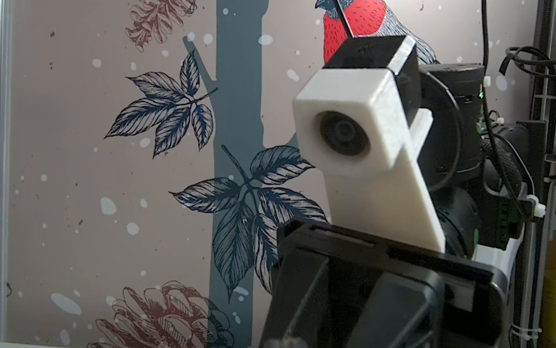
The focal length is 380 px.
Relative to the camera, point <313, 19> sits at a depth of 66.4 centimeters.
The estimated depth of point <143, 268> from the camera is 76.1 centimeters.
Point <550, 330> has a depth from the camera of 74.8 centimeters.
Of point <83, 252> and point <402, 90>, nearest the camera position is point <402, 90>.
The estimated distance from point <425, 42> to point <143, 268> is 65.7 centimeters.
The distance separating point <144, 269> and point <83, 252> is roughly 12.1 centimeters.
